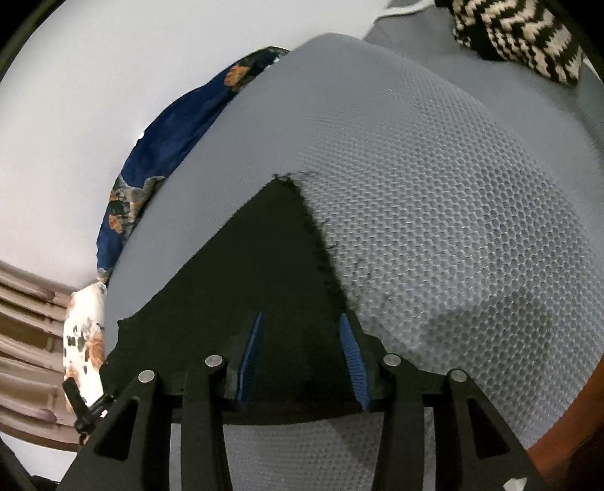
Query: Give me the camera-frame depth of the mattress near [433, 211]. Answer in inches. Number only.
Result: 5.0
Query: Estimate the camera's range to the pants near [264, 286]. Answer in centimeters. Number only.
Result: 18.8
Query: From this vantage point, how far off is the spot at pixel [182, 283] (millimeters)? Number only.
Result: 276
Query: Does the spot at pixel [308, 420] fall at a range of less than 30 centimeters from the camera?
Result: yes
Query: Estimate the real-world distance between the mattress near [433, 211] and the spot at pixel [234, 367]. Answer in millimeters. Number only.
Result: 137
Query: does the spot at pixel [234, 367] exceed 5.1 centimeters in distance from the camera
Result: yes
